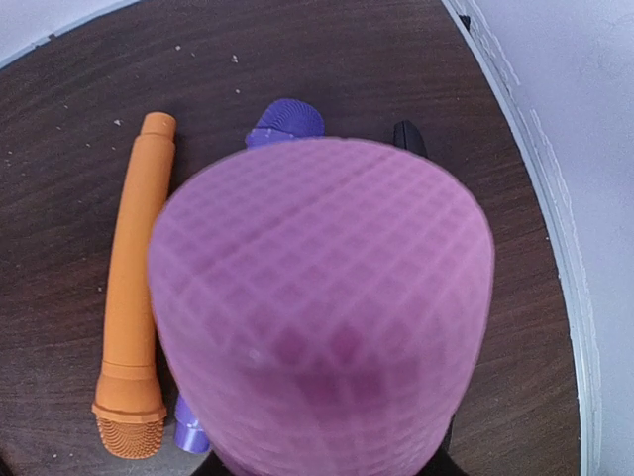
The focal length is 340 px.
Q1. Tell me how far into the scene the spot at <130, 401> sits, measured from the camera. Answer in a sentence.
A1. In this image, the depth of the spot at <130, 401> is roughly 16.0 centimeters.

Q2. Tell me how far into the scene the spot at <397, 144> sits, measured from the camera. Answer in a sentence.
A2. In this image, the depth of the spot at <397, 144> is roughly 22.4 centimeters.

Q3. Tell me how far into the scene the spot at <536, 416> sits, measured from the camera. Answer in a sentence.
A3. In this image, the depth of the spot at <536, 416> is roughly 21.0 centimeters.

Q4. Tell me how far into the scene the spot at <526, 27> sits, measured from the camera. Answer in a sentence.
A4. In this image, the depth of the spot at <526, 27> is roughly 25.6 centimeters.

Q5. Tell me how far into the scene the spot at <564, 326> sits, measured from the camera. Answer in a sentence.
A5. In this image, the depth of the spot at <564, 326> is roughly 22.6 centimeters.

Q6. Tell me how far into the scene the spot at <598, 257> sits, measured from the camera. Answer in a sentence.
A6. In this image, the depth of the spot at <598, 257> is roughly 24.3 centimeters.

